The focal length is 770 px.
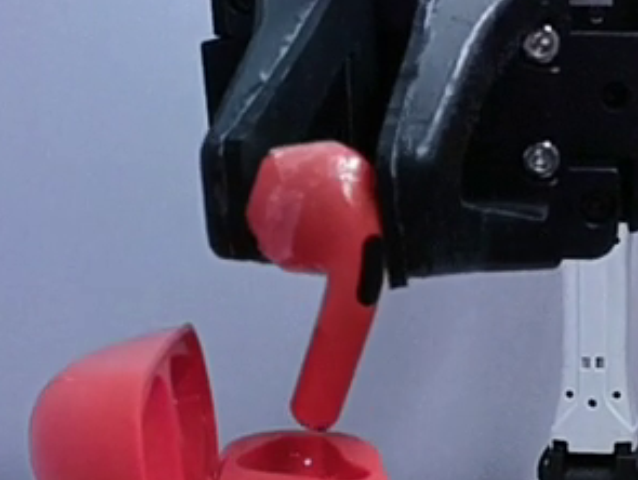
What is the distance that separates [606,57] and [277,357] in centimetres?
70.1

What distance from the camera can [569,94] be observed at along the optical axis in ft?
0.48

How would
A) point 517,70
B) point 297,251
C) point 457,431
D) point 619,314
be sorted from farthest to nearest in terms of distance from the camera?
point 457,431 → point 619,314 → point 517,70 → point 297,251

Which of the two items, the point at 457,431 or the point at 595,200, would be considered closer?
the point at 595,200

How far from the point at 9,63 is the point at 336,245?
2.818 feet

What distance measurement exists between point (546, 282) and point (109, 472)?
28.74 inches

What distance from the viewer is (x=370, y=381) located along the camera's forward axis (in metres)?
0.80

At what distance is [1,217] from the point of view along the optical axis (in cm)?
86.3

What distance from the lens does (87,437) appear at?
0.216 ft

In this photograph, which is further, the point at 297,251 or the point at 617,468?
the point at 617,468

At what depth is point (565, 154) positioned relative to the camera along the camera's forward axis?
0.477 feet

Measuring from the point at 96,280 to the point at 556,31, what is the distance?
778 millimetres

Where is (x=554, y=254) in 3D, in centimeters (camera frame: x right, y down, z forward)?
(4.6, 0.3, 14.5)

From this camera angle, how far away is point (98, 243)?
84.0cm

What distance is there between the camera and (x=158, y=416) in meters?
0.07

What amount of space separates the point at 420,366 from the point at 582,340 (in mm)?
297

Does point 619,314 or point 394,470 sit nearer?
point 619,314

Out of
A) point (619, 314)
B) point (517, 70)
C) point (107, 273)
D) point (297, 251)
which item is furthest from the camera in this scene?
point (107, 273)

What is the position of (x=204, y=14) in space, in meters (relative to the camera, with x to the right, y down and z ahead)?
(-0.121, -0.239, 0.779)

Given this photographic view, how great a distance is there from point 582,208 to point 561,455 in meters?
0.42

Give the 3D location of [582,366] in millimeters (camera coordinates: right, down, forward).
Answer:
(184, 89, 509)

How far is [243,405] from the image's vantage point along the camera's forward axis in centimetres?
83.3

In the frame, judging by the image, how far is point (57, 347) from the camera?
0.87 meters
